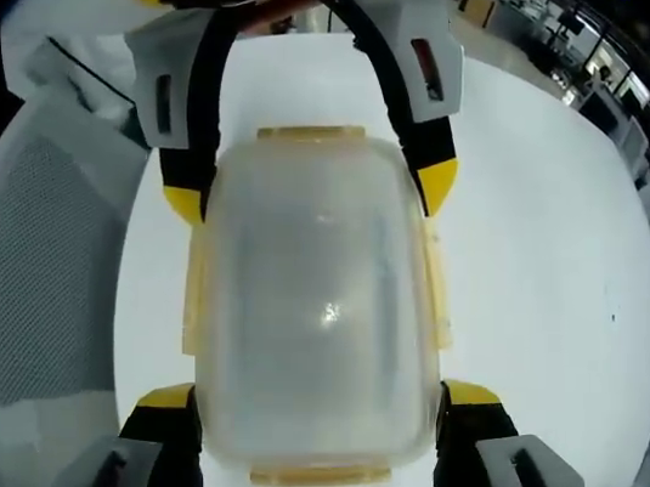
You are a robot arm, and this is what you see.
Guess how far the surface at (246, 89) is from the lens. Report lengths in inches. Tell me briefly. In camera coordinates, the surface at (246, 89) has a depth of 10.4 inches.
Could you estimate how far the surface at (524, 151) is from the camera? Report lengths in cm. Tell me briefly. Along the camera's viewing axis, the surface at (524, 151) is 25.5 centimeters out.
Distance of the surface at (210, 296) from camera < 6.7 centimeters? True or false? false
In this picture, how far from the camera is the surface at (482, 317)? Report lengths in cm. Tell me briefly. Along the camera's viewing axis, the surface at (482, 317) is 17.6 centimeters out.
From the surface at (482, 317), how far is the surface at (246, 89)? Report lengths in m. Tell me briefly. A string stretched from the surface at (482, 317) to the surface at (246, 89) would measure 0.346 meters.
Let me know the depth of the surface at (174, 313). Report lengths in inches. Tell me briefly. The estimated depth of the surface at (174, 313) from the camera is 6.6 inches.
